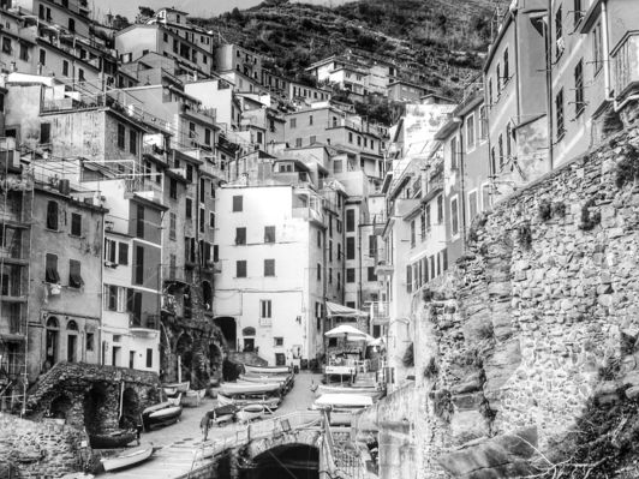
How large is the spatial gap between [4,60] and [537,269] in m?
67.0

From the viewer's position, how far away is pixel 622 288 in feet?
50.0

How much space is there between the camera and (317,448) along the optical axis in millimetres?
48149

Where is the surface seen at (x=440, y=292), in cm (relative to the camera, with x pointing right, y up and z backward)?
(298, -132, -2429)

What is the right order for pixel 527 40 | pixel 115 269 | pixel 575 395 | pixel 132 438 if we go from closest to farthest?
pixel 575 395
pixel 527 40
pixel 132 438
pixel 115 269

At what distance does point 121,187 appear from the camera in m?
60.2

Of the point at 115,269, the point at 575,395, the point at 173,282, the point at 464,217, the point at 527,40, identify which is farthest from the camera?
the point at 173,282

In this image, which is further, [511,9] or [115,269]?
[115,269]

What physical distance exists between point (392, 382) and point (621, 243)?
119 feet

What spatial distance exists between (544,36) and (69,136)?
4166 cm

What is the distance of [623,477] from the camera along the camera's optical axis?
35.2 feet

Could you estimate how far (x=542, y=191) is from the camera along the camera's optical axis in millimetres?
17618

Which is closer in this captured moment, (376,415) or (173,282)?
(376,415)

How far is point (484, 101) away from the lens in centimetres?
3868

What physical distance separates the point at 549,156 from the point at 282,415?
87.2 feet

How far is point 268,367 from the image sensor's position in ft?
231

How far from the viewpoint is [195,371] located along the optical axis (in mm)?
67838

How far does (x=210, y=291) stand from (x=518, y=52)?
50578 mm

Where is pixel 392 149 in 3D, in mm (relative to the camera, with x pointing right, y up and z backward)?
(5665, 7108, -77034)

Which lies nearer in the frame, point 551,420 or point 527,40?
point 551,420

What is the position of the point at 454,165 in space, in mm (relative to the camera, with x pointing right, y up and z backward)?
(5917, 3282, -43359)

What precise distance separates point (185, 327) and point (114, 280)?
1033 cm

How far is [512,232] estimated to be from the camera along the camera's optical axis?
18.5 metres
